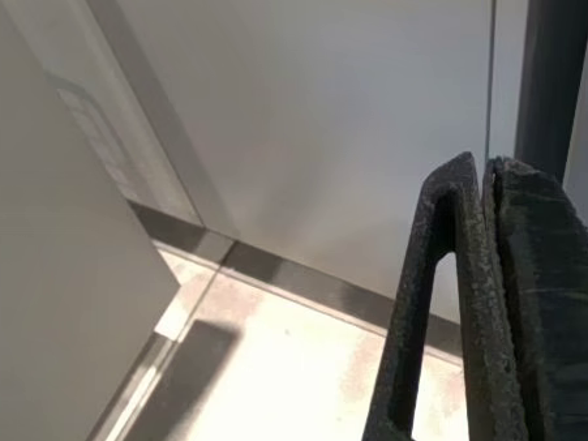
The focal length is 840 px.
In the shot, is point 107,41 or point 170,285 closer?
point 107,41

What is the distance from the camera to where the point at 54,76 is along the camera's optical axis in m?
0.76

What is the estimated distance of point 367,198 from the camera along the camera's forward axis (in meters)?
0.67

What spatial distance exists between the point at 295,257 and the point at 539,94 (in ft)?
1.34

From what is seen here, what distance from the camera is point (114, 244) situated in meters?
0.78

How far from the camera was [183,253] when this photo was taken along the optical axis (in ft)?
3.28

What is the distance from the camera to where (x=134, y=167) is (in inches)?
33.54

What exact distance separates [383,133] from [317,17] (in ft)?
0.35

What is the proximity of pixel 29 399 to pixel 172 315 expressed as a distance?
223 millimetres

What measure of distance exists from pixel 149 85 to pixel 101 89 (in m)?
0.07

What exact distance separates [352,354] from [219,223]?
0.20m

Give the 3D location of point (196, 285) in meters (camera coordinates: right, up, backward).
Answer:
(-0.108, -0.072, -0.976)

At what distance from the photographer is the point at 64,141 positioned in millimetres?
671

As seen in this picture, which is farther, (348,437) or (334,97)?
(348,437)

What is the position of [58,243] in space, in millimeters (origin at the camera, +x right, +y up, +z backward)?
(-186, -18, -710)

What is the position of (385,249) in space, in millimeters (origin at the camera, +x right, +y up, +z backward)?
(80, -25, -733)

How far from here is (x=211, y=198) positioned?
32.59 inches

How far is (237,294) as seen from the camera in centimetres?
96.3

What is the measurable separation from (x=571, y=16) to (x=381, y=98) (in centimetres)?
16.1

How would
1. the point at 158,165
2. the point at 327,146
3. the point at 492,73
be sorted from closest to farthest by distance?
the point at 492,73 → the point at 327,146 → the point at 158,165

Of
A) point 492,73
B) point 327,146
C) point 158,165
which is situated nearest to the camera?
point 492,73

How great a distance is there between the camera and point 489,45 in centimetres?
46.0
